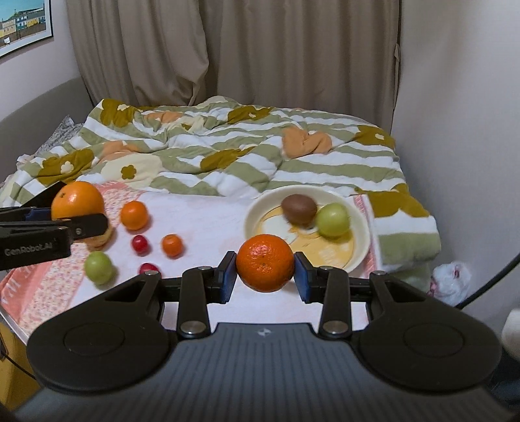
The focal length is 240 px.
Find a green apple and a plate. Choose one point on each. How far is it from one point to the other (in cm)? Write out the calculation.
Green apple: at (333, 218), depth ≈ 35.4 cm
Plate: at (347, 252), depth ≈ 35.1 cm
Gap across the image ≈ 5.8 cm
Depth gap = 35.4 − 35.1 = 0.3 cm
Total distance = √(gap across the image² + depth gap²) = √(5.8² + 0.3²) = 5.8 cm
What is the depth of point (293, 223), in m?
0.404
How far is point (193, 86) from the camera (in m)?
1.284
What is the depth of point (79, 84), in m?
1.235
